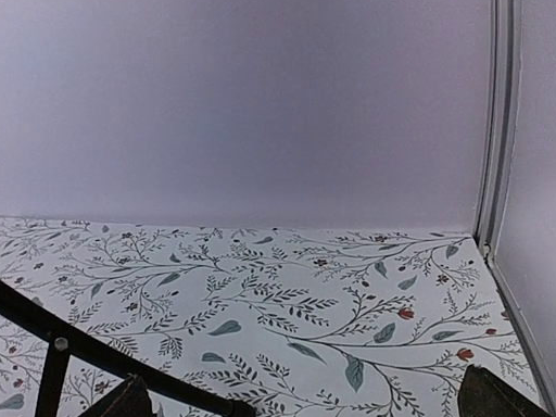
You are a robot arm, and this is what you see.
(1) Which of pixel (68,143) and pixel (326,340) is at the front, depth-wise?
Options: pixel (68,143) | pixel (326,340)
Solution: pixel (326,340)
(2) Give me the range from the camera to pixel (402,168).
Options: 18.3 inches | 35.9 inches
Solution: 18.3 inches
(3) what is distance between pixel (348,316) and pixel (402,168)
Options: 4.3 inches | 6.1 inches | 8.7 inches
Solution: 8.7 inches
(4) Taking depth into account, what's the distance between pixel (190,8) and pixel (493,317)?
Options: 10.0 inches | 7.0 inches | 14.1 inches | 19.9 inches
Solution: 19.9 inches
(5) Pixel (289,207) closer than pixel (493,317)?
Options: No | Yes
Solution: No
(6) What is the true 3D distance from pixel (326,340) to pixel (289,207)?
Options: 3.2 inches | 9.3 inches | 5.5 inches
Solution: 9.3 inches
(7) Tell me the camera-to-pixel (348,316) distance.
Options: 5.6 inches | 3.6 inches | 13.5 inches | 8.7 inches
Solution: 13.5 inches
